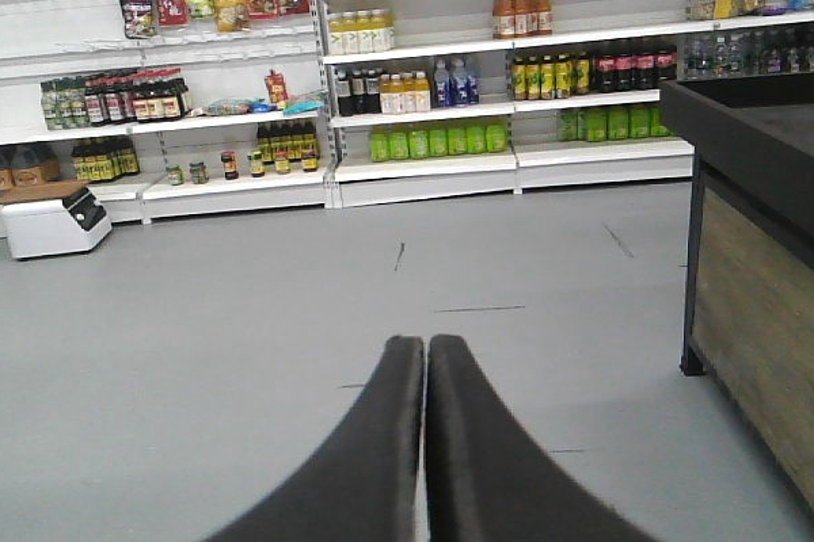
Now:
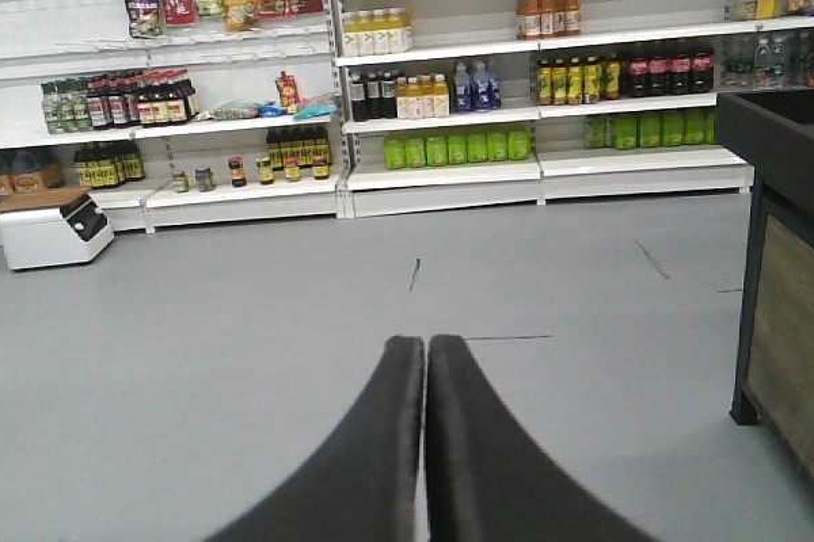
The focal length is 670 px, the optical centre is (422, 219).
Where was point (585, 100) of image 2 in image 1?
[557, 96]
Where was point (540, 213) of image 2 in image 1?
[517, 201]
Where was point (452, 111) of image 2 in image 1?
[433, 106]
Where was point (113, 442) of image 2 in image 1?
[126, 403]
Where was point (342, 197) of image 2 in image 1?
[330, 188]
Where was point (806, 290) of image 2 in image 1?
[734, 248]
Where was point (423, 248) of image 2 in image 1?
[407, 234]
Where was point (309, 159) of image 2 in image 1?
[298, 152]
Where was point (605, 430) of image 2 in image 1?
[570, 382]
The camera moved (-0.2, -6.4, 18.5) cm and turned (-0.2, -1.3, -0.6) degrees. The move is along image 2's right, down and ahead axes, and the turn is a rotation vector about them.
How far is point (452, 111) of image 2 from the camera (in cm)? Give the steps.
Same point in image 1: (433, 106)
Lens distortion: small
Without the rotation = (433, 106) rotated by (0.2, 1.3, 0.6) degrees = (449, 104)
Shift in y = 104 - 111 = -7 px, too small to triangulate
Depth ≈ 308.5 cm
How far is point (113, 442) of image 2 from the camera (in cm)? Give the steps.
Same point in image 1: (126, 403)
Lens distortion: small
Without the rotation = (126, 403) rotated by (0.2, 1.3, 0.6) degrees = (142, 396)
Shift in y = 396 - 442 = -46 px
Pixels from centre = 396 - 219 = 177 px
Depth = (focal length · move down - pixels from centre · move ahead) / shift = (670 · (-6.4) - 177 · 18.5) / (-46) = (-4288 - 3274.5) / (-46) = -7562.5 / (-46) = 164.4 cm
